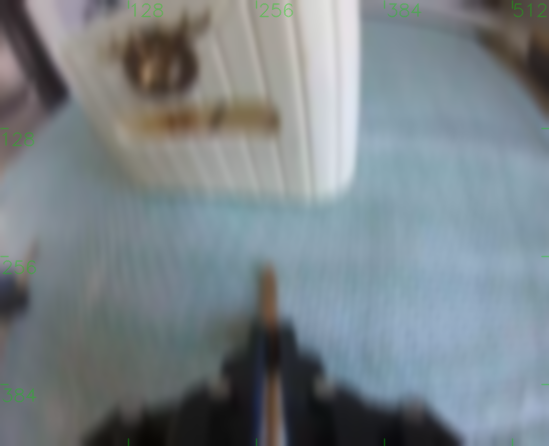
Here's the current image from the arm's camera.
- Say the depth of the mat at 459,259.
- 12.9cm.
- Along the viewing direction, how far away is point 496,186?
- 15.3cm.
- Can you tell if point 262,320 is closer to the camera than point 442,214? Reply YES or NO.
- YES.
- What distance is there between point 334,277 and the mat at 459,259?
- 7.2cm.
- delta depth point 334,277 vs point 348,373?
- 2.8cm.
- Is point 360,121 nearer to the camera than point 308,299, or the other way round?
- Point 308,299.
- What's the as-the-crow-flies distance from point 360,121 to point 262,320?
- 16.5cm.
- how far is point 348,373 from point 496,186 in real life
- 16.1cm.
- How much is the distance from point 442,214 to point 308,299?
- 9.6cm.
